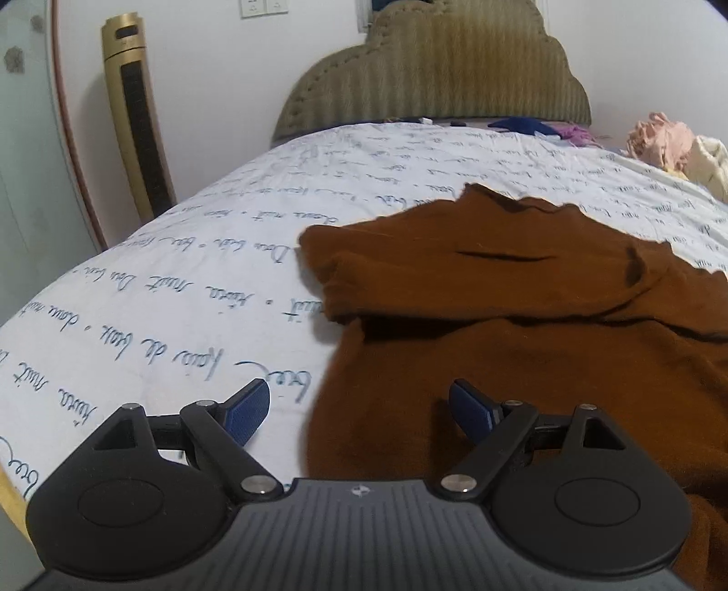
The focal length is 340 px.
(1) Depth of the small brown knit sweater @ x=523, y=328 from the viewer?
A. 0.331 m B. 0.210 m C. 0.523 m D. 0.133 m
Solution: B
(2) Pick the nearer of the white bed sheet @ x=182, y=273 and the padded olive headboard @ x=437, y=77.
A. the padded olive headboard B. the white bed sheet
Solution: B
(3) Tell which is farther away: the spot at pixel x=245, y=97 or the gold tower fan @ x=137, y=118.
A. the spot at pixel x=245, y=97 B. the gold tower fan @ x=137, y=118
Solution: A
(4) What depth would a depth sensor at the camera report for the spot at pixel x=408, y=102?
A. 5.100 m B. 2.507 m C. 1.233 m
Solution: C
(5) Between the spot at pixel x=192, y=372 and the spot at pixel x=375, y=277, what's closest to the camera?
A. the spot at pixel x=192, y=372 B. the spot at pixel x=375, y=277
Solution: A
(6) How do the spot at pixel x=575, y=344 and the spot at pixel x=440, y=67 compare, which is closer to the camera?
A. the spot at pixel x=440, y=67 B. the spot at pixel x=575, y=344
Solution: B
(7) What's the distance to the spot at pixel x=618, y=364 from the camera position?
A. 0.178 m B. 0.287 m
Solution: A
